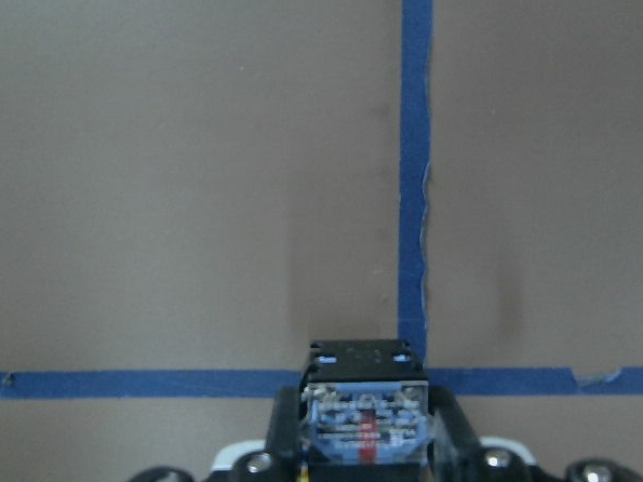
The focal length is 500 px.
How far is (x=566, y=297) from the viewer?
16.7cm

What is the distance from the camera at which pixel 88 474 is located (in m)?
0.178

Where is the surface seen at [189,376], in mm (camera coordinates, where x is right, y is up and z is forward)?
(-45, -47, 173)

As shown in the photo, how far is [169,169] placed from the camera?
6.55 inches

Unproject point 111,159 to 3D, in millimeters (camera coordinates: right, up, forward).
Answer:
(-70, 27, 167)

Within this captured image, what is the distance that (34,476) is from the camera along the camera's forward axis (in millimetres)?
179

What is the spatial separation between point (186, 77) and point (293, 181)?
1.91 inches

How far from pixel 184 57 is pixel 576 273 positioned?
0.147 metres

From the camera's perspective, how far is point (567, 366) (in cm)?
16.9

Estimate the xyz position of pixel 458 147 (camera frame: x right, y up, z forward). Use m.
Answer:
(0.045, 0.031, 0.163)

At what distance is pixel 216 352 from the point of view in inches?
6.78

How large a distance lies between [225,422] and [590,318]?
0.423ft

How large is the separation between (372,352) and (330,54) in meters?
0.096

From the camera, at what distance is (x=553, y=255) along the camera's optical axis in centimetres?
16.6

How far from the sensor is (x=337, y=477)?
5.49 inches

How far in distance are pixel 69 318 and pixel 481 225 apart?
14.3 centimetres

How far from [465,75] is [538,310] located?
0.082 m

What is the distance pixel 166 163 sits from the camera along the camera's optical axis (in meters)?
0.166
